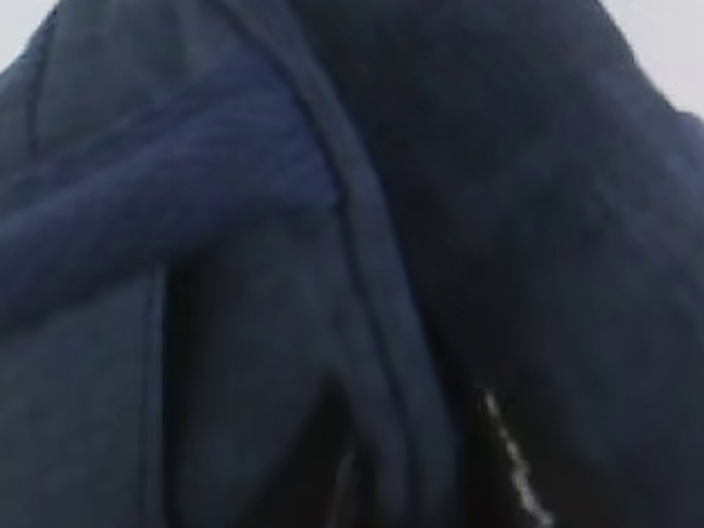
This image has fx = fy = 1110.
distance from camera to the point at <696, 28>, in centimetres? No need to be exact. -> About 39 cm.
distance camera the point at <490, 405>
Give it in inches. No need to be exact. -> Depth: 4 in.
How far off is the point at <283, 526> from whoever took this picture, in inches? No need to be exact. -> Roughly 3 in.
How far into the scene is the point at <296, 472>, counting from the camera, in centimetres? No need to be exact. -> That's 10 cm.
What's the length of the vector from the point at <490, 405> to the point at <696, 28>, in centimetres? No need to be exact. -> approx 32 cm
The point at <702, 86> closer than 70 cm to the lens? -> Yes
